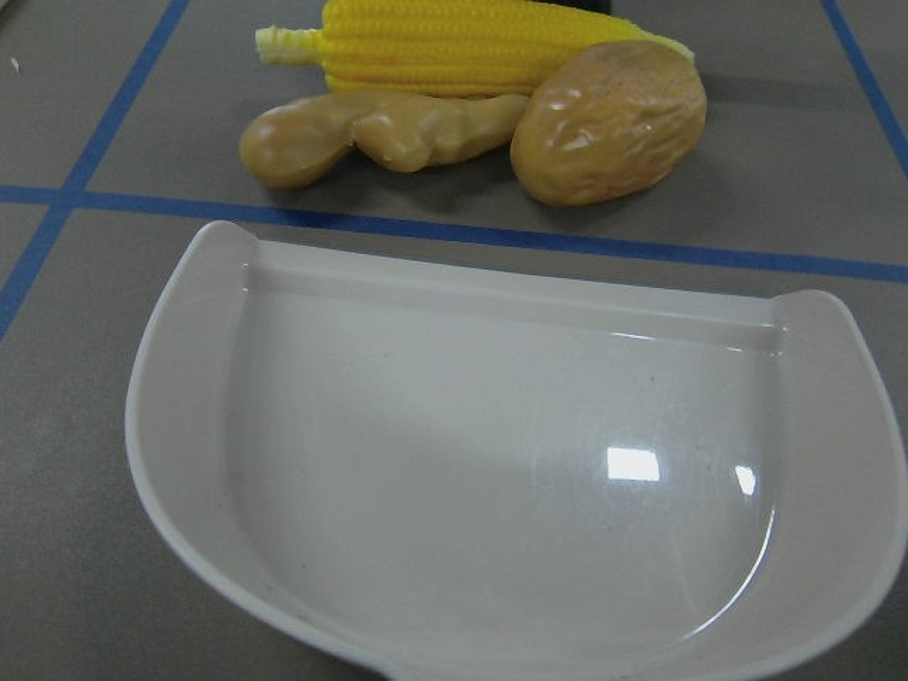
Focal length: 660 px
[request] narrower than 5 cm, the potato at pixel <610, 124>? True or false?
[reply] False
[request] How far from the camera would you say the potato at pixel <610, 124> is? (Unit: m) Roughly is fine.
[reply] 0.26 m
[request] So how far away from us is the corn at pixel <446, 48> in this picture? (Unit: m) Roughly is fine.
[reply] 0.30 m
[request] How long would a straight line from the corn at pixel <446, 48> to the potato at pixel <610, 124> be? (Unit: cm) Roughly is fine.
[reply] 9 cm
